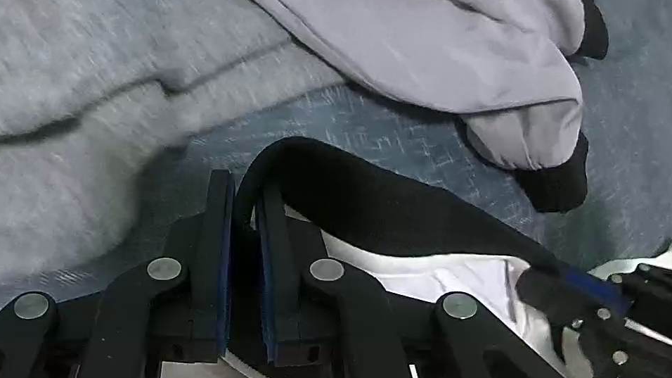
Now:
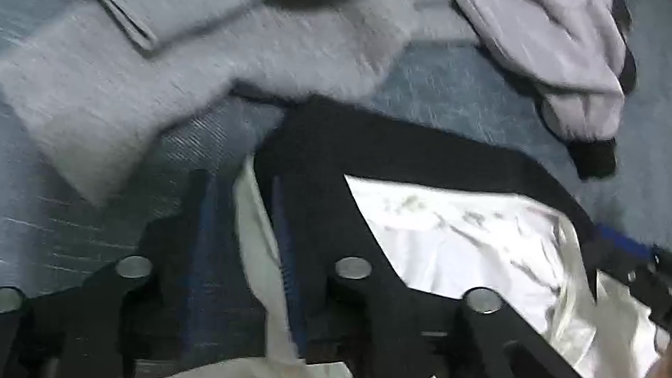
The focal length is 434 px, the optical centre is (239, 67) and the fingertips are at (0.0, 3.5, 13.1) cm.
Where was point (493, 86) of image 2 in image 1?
[375, 130]
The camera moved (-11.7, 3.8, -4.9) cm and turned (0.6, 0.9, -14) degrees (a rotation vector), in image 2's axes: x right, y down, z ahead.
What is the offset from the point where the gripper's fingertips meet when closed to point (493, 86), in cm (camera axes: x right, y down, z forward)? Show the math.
In image 1: (375, 130)
Lens distortion: too large to triangulate
Depth ~ 25.5 cm
Right of the camera ~ 17.0 cm
Down from the camera ~ 1.3 cm
From the fingertips = (right, down, depth) - fingertips = (17.0, 1.3, 25.5) - (0.0, 3.5, 13.1) = (17.0, -2.2, 12.4) cm
Between the fingers? no
